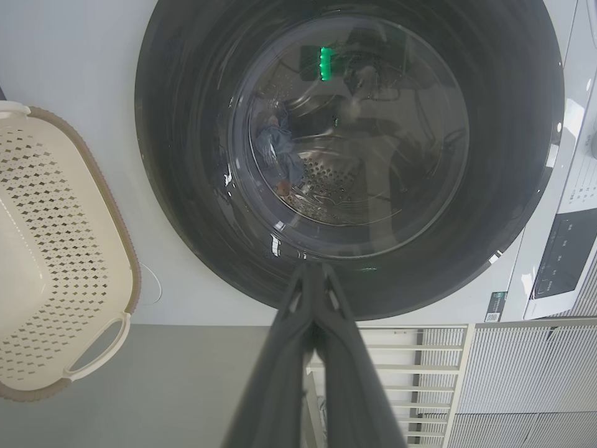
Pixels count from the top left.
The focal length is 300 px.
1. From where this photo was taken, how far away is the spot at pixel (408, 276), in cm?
40.1cm or so.
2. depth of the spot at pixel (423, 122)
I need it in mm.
357mm or so.
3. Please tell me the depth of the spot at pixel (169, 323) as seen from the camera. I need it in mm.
Roughly 574mm from the viewpoint.
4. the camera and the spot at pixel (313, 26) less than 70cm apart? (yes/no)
yes
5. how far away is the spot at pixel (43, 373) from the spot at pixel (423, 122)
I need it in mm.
It comes to 528mm.
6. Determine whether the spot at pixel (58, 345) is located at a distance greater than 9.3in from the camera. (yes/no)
yes
